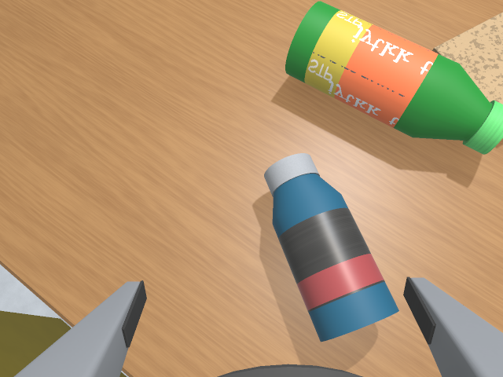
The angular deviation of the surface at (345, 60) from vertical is 47 deg.
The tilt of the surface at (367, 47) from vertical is 74 deg.
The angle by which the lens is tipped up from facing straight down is 22 deg.
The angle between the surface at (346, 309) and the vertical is 70 deg.
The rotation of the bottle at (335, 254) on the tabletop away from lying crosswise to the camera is 70 deg.
